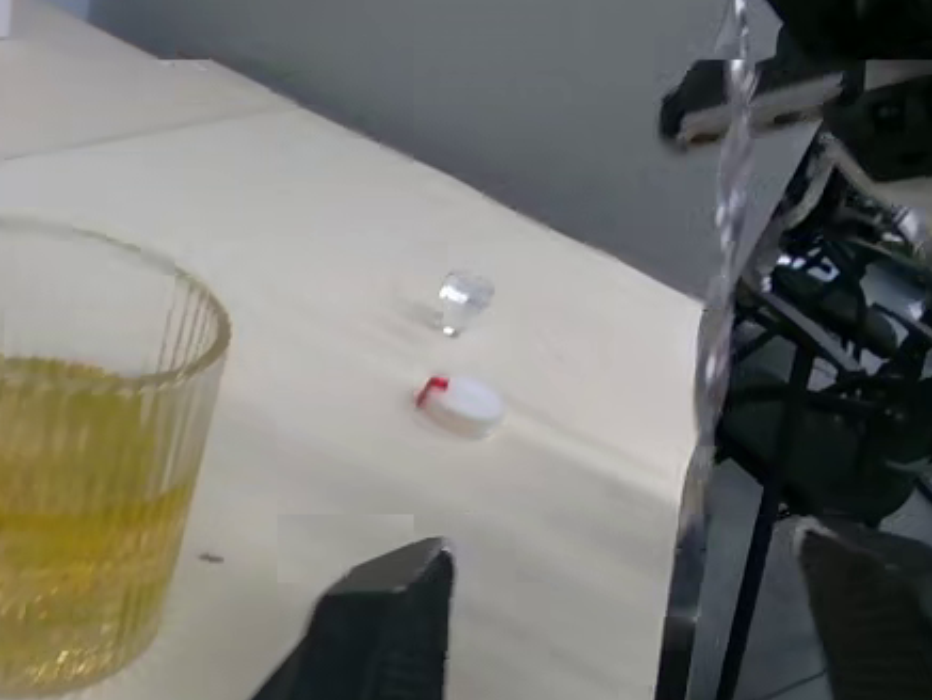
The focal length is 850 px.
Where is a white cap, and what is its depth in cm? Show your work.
Location: (457, 404)
Endpoints: (426, 386), (498, 422)
Apparent size = √((498 − 426)² + (422 − 386)²) = 80 px
Real size ≈ 3.8 cm
Depth = focal length × real size / apparent size = 850 × 3.8 / 80 = 40.4 cm
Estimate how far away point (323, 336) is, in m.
0.408
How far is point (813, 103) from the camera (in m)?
0.171
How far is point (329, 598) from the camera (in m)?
0.076
